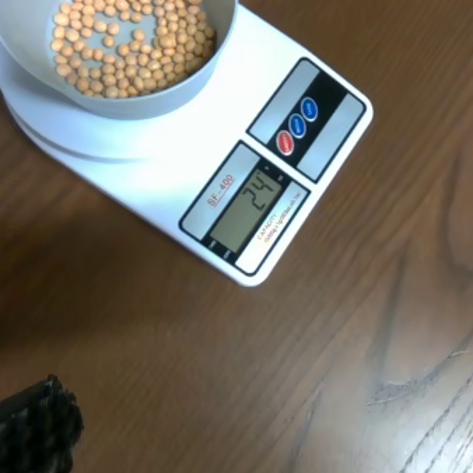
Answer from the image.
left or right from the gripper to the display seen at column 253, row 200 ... Left.
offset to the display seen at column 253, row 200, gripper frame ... 0.9 inches left, then 0.9 inches down, then 7.7 inches forward.
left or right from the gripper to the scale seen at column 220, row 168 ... Left.
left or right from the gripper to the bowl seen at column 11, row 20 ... Left.
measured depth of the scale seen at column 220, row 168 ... 10.9 inches.
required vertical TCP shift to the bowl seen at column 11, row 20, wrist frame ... 3.0 inches up.
